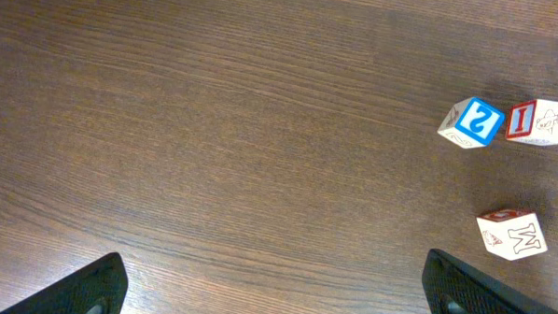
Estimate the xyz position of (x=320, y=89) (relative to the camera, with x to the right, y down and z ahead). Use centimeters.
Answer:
(3.8, -6.2, 28.0)

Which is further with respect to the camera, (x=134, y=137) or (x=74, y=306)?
(x=134, y=137)

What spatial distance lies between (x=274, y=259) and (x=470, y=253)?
0.172 metres

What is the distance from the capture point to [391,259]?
0.877ft

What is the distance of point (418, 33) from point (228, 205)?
235 mm

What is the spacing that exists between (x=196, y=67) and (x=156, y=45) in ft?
0.153

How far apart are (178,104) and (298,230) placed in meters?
0.163

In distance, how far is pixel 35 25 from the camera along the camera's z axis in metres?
0.303

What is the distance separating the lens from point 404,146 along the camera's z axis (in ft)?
0.892

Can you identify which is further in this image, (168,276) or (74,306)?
(168,276)

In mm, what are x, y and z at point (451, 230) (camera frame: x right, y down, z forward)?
(152, 65, 265)

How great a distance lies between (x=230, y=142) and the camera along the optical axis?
283 mm

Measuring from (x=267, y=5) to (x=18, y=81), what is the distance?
26.1cm

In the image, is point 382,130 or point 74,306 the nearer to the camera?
point 74,306

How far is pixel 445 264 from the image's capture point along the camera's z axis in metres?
0.084

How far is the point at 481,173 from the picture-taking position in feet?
0.872

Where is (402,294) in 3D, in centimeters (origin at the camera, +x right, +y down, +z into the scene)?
(10.9, 12.2, 26.5)

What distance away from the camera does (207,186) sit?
28.2 cm

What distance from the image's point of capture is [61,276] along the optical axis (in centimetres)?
28.7

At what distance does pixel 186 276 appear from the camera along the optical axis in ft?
0.915

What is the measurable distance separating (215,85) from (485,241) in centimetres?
27.8

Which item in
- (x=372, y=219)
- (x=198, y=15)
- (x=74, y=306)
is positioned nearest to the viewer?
(x=74, y=306)

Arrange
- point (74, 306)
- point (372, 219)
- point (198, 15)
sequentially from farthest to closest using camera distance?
1. point (198, 15)
2. point (372, 219)
3. point (74, 306)
